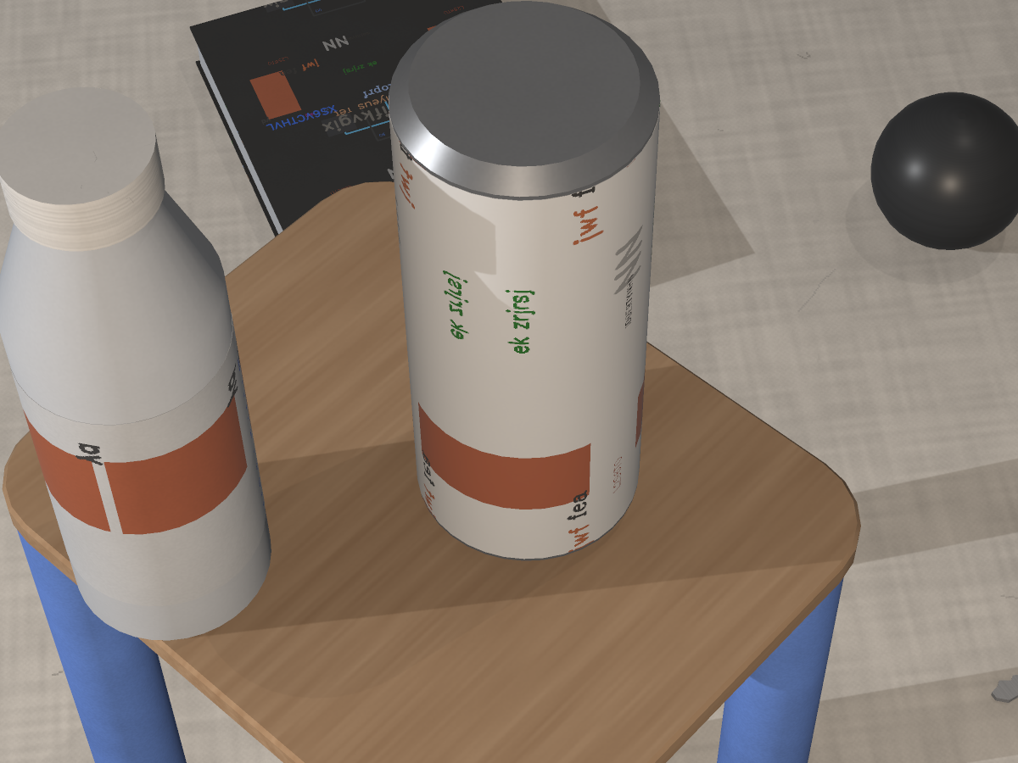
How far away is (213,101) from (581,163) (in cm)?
49.9

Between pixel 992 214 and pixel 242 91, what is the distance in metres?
0.289

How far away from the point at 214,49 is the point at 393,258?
0.332 meters

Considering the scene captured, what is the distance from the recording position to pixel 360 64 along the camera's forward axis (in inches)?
34.95

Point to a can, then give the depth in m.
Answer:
(526, 270), 0.443 m

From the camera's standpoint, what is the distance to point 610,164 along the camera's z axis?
0.430m

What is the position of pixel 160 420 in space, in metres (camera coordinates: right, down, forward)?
(-0.070, 0.008, 0.456)

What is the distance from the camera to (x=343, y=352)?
0.570 m

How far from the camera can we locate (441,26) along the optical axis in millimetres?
449

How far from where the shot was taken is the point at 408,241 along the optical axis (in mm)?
458

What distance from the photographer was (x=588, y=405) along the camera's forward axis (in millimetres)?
484

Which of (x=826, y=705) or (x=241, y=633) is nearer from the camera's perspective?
(x=241, y=633)

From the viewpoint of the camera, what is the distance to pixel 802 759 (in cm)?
62.3

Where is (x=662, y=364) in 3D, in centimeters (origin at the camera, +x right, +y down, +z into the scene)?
(3.8, -0.4, 56.6)

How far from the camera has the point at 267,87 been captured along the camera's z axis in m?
0.880

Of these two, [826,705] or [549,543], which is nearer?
[549,543]

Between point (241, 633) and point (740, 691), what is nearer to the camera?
point (241, 633)

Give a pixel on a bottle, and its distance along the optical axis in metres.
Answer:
[128, 370], 0.441 metres

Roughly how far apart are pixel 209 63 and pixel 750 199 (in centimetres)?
21.8
